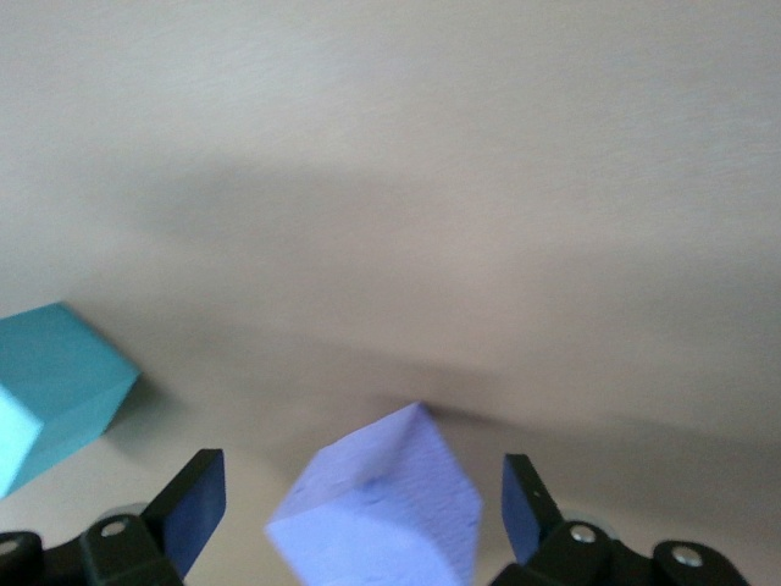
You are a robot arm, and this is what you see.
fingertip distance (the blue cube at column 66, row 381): 6.6 inches
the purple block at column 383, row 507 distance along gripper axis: 0.4 inches
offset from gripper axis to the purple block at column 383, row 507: 0.3 inches to the right, 0.7 inches down
